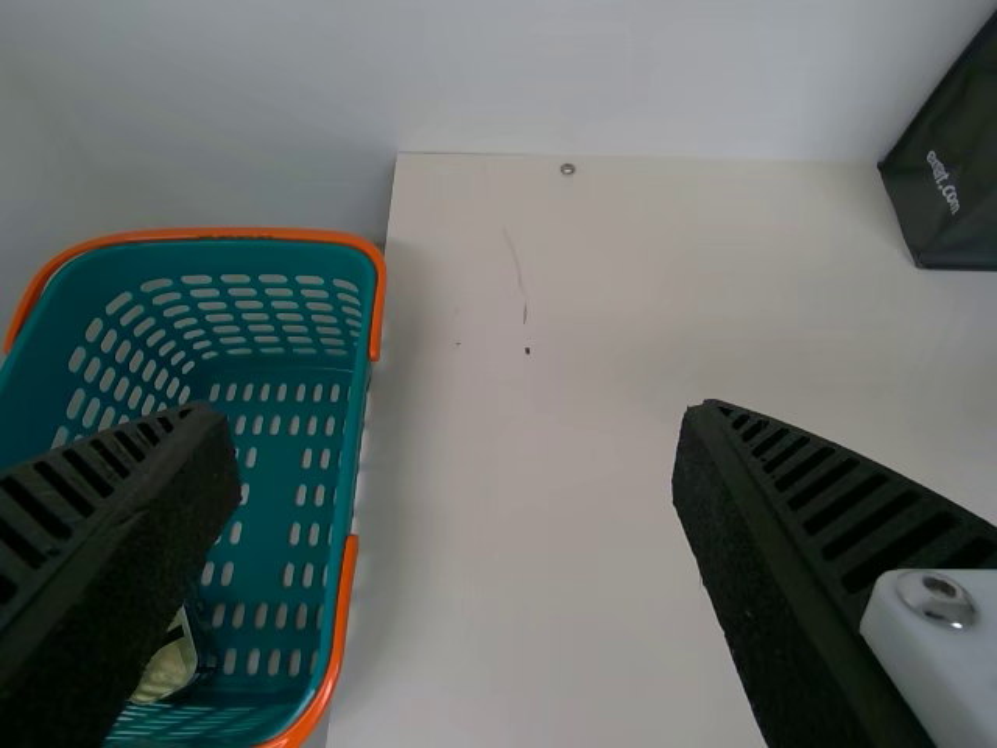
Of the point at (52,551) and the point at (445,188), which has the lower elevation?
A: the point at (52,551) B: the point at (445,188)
B
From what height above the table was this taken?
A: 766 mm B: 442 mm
B
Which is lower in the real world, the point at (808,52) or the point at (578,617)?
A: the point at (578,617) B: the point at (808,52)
A
